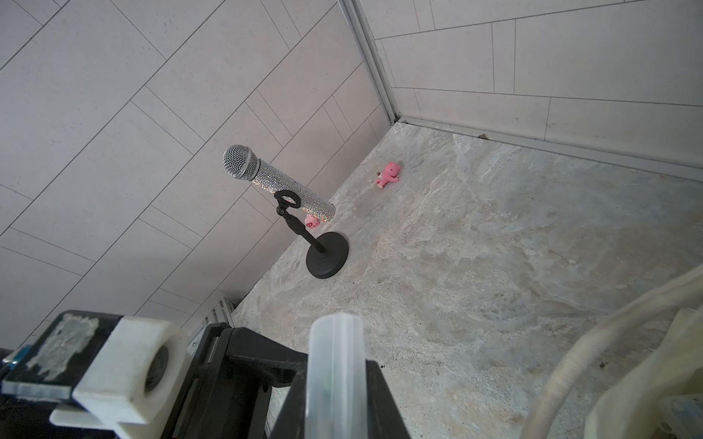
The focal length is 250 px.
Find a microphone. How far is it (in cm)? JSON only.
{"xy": [245, 167], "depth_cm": 38.7}
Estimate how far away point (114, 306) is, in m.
0.600
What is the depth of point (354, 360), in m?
0.080
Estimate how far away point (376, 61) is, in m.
0.626
